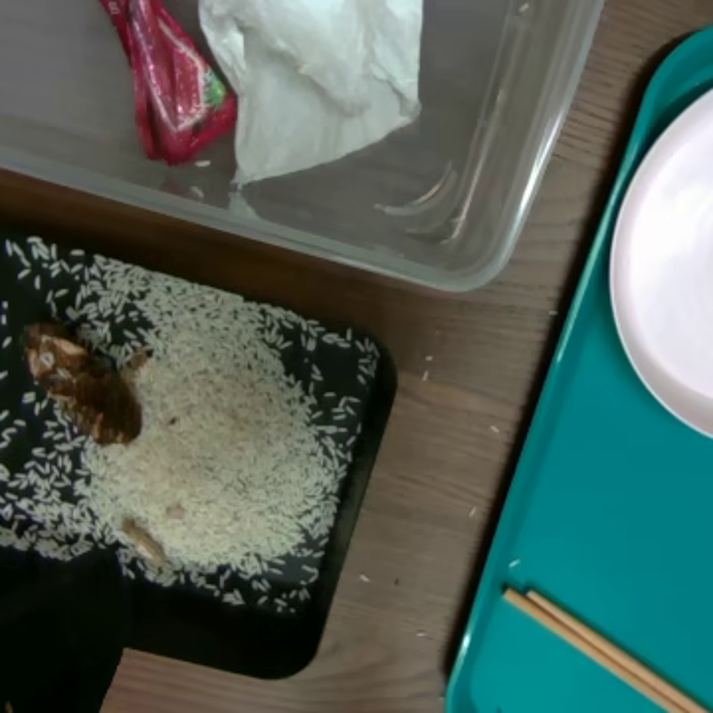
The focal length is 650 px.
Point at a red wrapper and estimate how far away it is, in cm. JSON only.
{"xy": [187, 101], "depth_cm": 27.7}
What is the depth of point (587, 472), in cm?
34.4
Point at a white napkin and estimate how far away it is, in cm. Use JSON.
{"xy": [319, 56], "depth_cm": 26.4}
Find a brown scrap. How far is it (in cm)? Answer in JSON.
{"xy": [72, 375], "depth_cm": 30.6}
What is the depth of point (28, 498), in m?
0.337
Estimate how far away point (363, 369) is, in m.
0.327
